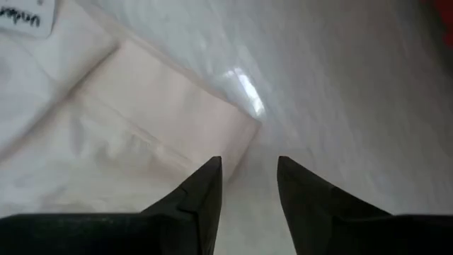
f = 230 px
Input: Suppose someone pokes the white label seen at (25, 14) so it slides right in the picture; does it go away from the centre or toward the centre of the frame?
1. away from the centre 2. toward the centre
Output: 2
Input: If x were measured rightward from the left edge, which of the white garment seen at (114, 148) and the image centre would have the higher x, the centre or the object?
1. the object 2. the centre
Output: 2
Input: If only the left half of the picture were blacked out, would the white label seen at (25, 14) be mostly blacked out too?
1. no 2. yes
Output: 2
